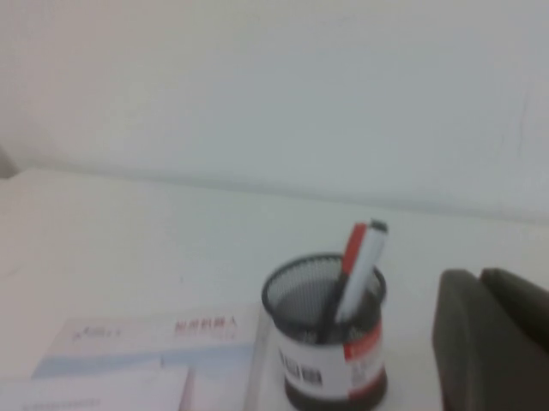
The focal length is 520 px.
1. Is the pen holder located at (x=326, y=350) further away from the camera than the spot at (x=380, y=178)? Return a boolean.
False
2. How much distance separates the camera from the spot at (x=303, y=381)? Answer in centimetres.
Around 38 cm.
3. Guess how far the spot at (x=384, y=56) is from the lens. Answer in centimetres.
Around 58 cm.
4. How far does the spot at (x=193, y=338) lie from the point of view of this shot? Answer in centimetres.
Around 50 cm.
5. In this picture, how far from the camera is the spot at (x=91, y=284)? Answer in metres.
Around 0.62 m.
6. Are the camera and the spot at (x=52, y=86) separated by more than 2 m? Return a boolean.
False
